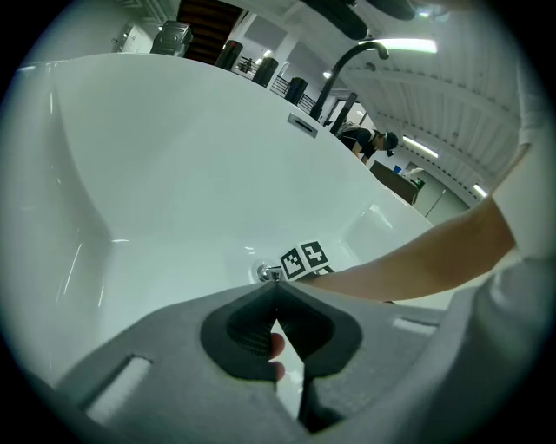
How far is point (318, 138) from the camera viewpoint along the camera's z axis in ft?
1.193

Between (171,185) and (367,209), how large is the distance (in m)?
0.923

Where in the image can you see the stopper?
[268, 272]

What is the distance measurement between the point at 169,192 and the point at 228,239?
0.230 meters

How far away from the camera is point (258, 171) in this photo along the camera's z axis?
344 mm

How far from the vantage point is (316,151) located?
0.387 meters

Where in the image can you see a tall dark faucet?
(347, 56)

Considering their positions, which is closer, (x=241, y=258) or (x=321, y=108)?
(x=321, y=108)

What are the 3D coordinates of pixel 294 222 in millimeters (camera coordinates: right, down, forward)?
(71, 15, 522)

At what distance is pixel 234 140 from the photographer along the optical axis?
0.274 m

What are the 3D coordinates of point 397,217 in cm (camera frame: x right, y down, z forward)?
(68.4, -0.8, 59.5)

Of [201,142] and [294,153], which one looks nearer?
[201,142]

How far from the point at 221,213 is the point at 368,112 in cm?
498.6

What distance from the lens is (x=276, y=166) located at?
1.184ft

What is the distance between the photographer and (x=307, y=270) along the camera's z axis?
0.241m

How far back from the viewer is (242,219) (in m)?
0.409

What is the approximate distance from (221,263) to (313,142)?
0.496 meters

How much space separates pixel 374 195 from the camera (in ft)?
2.282

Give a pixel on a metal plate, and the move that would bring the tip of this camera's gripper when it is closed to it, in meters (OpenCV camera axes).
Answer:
[304, 125], offset (0.069, -0.320, 0.213)
